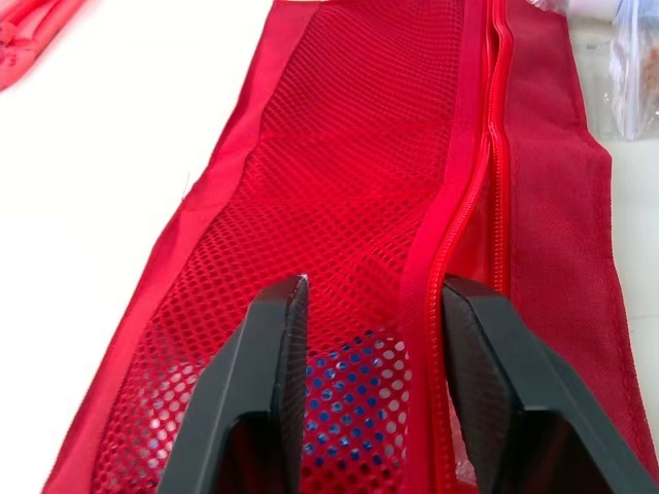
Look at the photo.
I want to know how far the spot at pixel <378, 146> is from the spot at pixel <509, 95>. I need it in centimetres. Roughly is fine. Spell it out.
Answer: five centimetres
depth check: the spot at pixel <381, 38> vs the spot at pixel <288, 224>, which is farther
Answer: the spot at pixel <381, 38>
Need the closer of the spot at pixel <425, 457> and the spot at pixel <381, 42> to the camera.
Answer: the spot at pixel <425, 457>
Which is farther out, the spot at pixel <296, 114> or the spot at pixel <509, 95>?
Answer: the spot at pixel <296, 114>
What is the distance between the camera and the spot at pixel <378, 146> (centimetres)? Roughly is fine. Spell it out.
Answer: sixteen centimetres
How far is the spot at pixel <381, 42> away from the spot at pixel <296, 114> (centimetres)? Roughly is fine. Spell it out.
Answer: six centimetres
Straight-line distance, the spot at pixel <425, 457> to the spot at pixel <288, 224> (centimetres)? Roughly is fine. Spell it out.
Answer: nine centimetres
